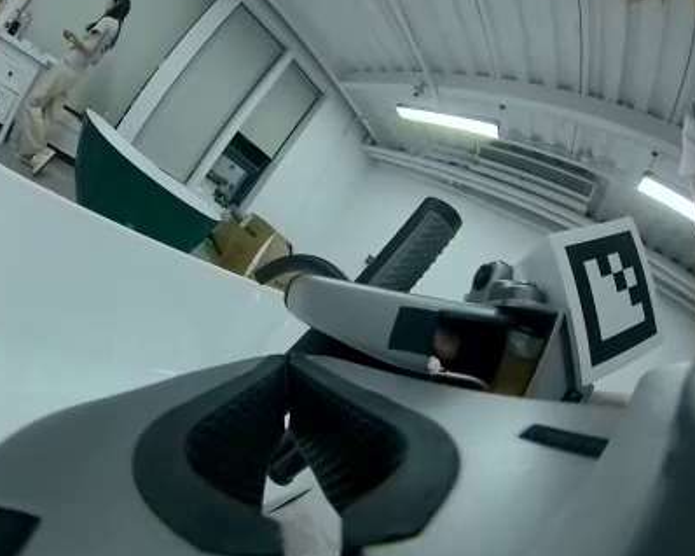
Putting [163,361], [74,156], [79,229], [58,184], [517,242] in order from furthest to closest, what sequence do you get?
1. [517,242]
2. [74,156]
3. [58,184]
4. [163,361]
5. [79,229]

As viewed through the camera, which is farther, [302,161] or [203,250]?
[302,161]

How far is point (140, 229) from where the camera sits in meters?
1.372

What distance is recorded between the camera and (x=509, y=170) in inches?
102.52

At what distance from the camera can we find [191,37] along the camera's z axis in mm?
1647

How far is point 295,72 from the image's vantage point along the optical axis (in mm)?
2761

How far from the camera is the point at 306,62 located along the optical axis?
8.676 feet

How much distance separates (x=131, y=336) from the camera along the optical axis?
71.9cm

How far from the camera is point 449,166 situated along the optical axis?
10.629 ft

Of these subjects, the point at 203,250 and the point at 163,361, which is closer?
the point at 163,361

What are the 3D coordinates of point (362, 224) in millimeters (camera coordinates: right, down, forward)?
(245, -817, 4087)

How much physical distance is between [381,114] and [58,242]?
12.937 feet

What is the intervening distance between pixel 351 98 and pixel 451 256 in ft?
8.220

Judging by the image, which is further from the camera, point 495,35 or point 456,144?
point 456,144

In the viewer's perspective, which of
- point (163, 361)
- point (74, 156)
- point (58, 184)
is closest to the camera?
point (163, 361)

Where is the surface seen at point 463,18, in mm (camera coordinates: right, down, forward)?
(1047, -1906, 1436)

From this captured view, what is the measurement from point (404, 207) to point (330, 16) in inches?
105.33

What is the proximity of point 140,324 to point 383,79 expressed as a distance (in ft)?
10.569

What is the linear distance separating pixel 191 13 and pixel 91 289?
305.2cm

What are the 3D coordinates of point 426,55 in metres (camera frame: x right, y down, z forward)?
(0.893, -2.069, 2.015)

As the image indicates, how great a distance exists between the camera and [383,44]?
6.943ft

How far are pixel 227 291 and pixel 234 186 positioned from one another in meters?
2.862

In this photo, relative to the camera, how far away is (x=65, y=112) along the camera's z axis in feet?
4.095
